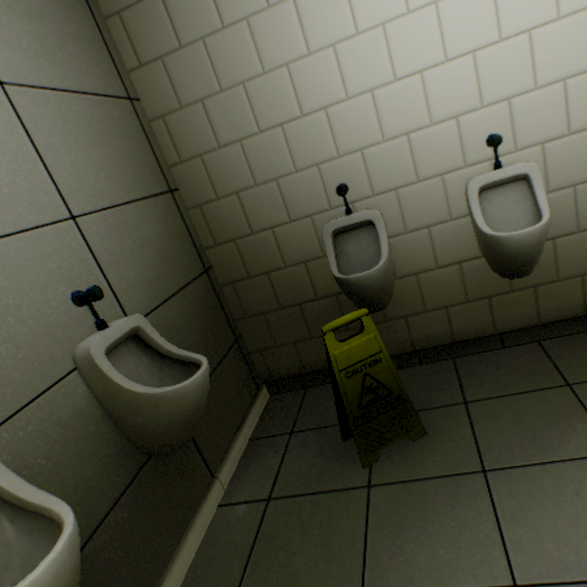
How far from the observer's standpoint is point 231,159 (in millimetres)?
2455

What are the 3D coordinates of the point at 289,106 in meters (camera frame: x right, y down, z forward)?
(-0.01, -0.97, 2.29)

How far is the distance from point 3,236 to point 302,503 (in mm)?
1558

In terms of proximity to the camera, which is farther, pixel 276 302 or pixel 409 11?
pixel 276 302

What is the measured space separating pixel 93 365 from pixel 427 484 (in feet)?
4.62

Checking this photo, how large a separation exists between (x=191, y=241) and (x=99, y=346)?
112cm

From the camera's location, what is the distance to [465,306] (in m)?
2.43

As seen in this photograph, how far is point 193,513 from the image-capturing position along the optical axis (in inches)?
74.4

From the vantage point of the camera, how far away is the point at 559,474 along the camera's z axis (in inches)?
58.8

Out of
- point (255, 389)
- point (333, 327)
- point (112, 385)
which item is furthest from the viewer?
point (255, 389)

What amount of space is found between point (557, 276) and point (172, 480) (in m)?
2.27

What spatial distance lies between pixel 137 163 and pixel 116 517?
1.66m

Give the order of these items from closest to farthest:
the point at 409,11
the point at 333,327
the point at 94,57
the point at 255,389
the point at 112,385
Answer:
1. the point at 112,385
2. the point at 333,327
3. the point at 409,11
4. the point at 94,57
5. the point at 255,389

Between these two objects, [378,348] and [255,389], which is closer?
[378,348]

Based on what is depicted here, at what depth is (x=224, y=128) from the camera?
2.41 metres

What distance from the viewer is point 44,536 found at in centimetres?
110

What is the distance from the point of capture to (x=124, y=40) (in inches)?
93.4

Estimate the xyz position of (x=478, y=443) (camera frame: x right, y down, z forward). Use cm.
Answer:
(85, 69, 180)

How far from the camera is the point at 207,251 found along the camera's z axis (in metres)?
2.68

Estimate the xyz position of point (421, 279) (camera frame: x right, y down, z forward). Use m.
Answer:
(0.77, -0.08, 2.44)

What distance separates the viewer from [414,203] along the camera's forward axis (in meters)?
2.31

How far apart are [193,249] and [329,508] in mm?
1618

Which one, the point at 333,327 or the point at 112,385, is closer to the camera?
the point at 112,385
